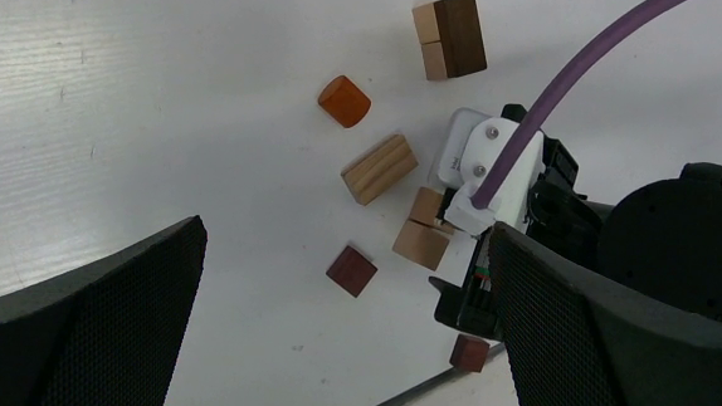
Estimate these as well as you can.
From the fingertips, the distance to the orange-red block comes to 0.224 meters.
